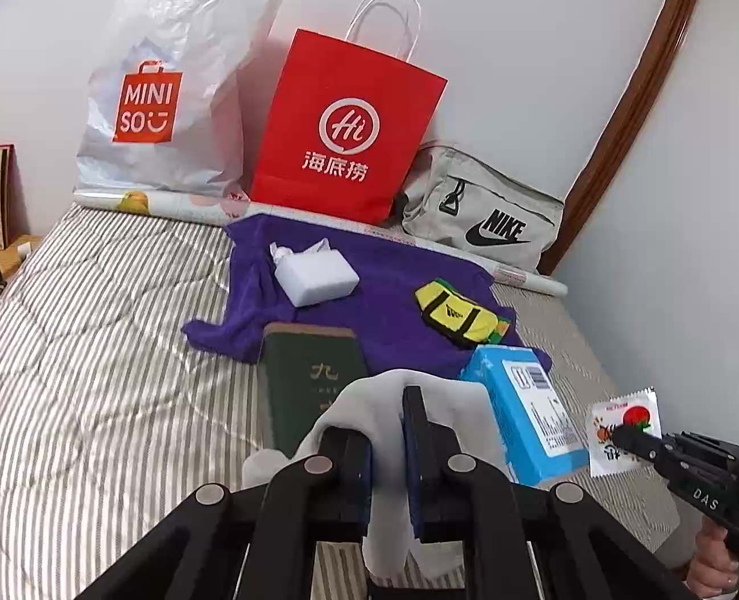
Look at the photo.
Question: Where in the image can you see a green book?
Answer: (x=307, y=378)

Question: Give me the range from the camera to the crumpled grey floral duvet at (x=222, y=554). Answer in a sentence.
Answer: I can't find the crumpled grey floral duvet in this picture.

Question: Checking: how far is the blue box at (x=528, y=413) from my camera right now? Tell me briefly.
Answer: 29.3cm, roughly.

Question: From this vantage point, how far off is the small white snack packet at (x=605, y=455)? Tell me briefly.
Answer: Roughly 20.9cm.

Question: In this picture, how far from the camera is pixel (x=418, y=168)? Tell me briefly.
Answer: Depth: 57.2cm.

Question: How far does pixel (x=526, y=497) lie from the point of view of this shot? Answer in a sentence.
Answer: Pixel (x=526, y=497) sits about 6.4cm away.

